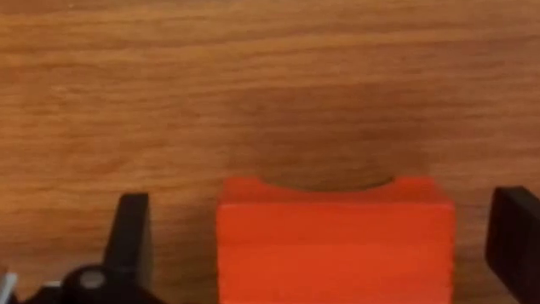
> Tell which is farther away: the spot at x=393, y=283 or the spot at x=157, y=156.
The spot at x=157, y=156
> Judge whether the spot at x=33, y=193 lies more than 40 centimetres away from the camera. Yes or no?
No
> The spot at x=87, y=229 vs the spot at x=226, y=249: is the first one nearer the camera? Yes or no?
No
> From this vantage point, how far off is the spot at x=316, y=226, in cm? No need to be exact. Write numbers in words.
Seventeen centimetres
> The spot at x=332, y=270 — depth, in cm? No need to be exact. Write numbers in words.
Seventeen centimetres
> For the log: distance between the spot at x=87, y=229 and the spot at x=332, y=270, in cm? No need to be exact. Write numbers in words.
Eight centimetres
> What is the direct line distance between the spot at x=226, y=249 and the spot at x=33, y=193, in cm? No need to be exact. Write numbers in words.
Seven centimetres
